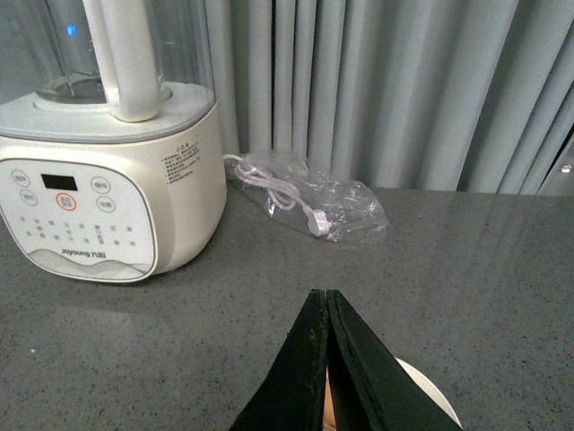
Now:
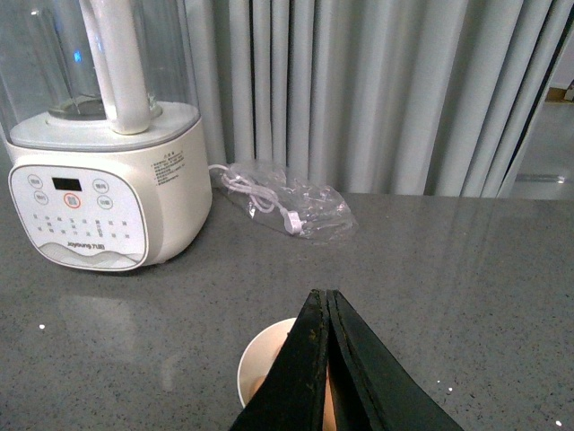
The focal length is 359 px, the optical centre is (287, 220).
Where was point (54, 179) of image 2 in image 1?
[44, 175]
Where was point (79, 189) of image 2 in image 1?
[74, 188]
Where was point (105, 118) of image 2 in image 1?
[105, 101]
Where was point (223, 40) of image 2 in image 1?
[240, 12]
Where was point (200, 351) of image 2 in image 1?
[222, 385]
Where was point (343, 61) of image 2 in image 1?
[377, 38]
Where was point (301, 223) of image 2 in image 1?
[329, 224]
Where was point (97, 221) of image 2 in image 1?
[96, 226]
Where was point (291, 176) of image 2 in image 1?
[314, 168]
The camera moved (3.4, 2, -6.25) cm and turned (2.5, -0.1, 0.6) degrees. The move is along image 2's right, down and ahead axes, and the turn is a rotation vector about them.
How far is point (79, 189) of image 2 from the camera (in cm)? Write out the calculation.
Match in image 1: (74, 188)
Lens distortion: small
Corrected for the turn = (74, 188) rotated by (-2.5, 0.1, -0.6) degrees = (75, 206)
Disparity in y = 206 - 189 = 17 px
Pixels from centre = 206 - 220 = -14 px
Depth = (focal length * move down - pixels from centre * move ahead) / disparity = (359 * 2 - (-14) * (-6.25)) / 17 = (718 - 87.5) / 17 = 630.5 / 17 = 37.1 cm
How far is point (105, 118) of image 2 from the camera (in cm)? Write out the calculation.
Match in image 1: (105, 101)
Lens distortion: small
Corrected for the turn = (105, 101) rotated by (-2.5, 0.1, -0.6) degrees = (107, 120)
Disparity in x = 107 - 105 = 2 px, too small to triangulate
Estimated depth ~ 39.1 cm
